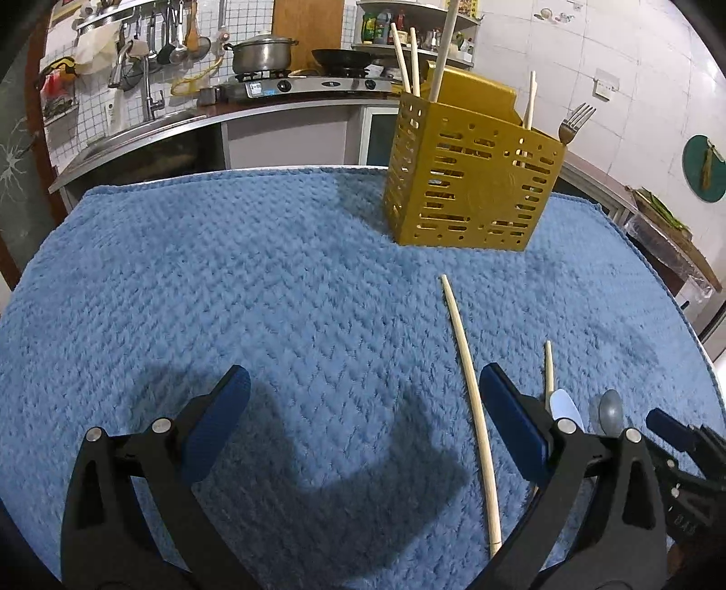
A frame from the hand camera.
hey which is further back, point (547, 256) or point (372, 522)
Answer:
The more distant is point (547, 256).
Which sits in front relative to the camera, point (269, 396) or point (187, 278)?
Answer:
Point (269, 396) is nearer.
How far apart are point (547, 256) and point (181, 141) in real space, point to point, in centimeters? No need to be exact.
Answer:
Straight line: 103 centimetres.
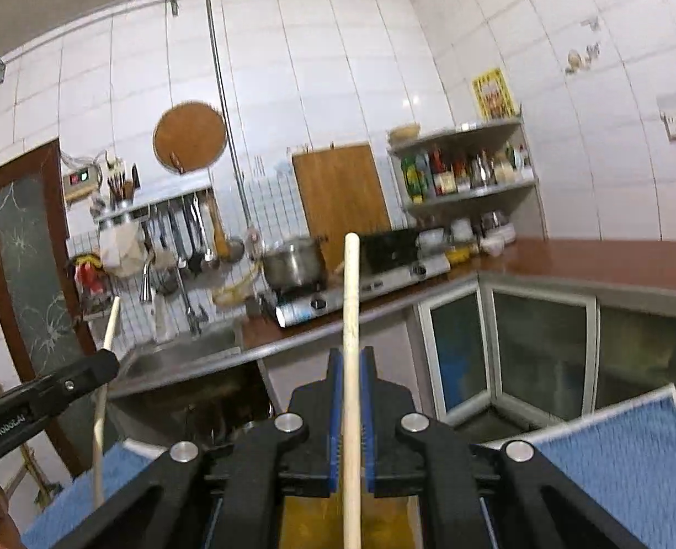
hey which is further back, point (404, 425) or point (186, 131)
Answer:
The more distant is point (186, 131).
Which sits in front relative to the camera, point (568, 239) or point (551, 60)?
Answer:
Point (551, 60) is nearer.
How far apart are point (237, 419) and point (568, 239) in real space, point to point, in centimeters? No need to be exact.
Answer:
Straight line: 176 centimetres.
